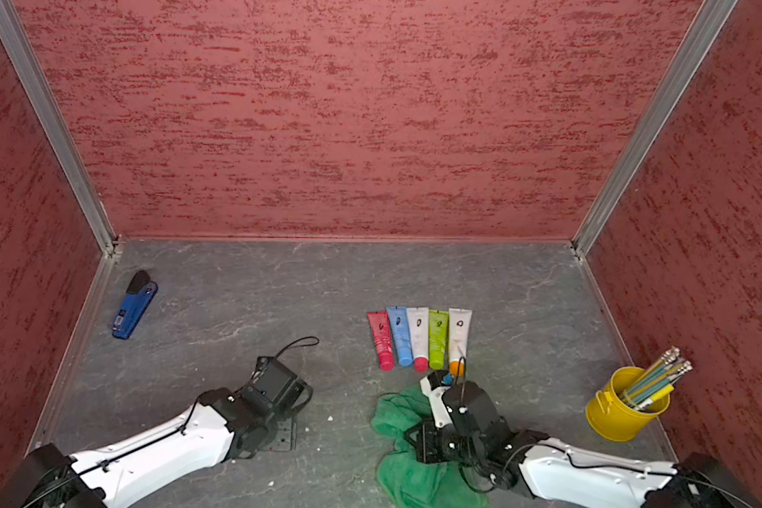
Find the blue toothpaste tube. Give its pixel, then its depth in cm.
(398, 314), 108.5 cm
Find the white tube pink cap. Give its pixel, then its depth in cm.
(418, 316), 107.6 cm
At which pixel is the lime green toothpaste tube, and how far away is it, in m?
(438, 320), 1.071 m
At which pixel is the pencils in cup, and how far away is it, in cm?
(660, 378), 83.5 cm
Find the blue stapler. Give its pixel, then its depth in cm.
(142, 291), 113.2 cm
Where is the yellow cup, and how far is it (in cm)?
(607, 414), 86.9 cm
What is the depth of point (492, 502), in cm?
84.3
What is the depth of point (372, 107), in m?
0.98
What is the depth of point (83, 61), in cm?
92.0
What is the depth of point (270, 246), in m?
1.23
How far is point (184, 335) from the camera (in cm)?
105.5
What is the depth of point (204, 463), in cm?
57.7
